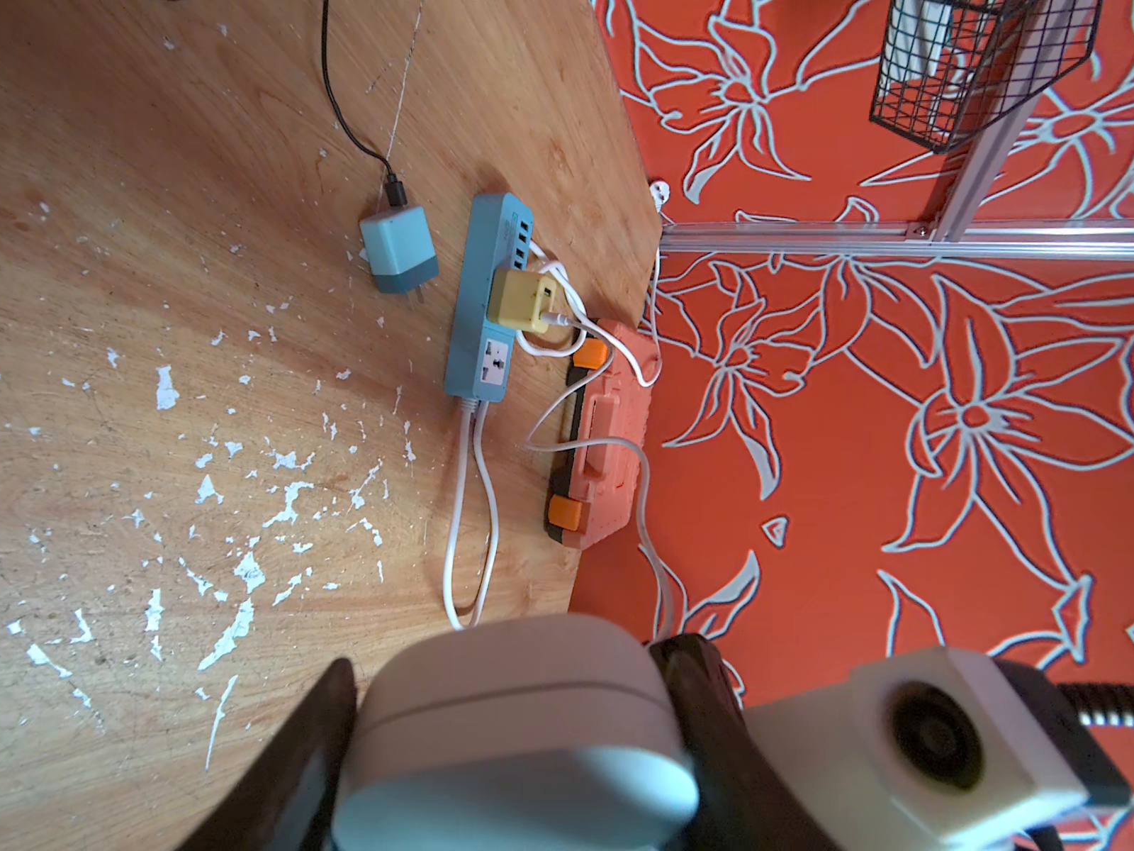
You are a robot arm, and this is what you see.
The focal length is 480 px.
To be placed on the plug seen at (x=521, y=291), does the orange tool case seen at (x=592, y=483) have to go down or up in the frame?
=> up
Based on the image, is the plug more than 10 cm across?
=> no
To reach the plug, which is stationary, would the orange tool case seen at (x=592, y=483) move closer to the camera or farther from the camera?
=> closer
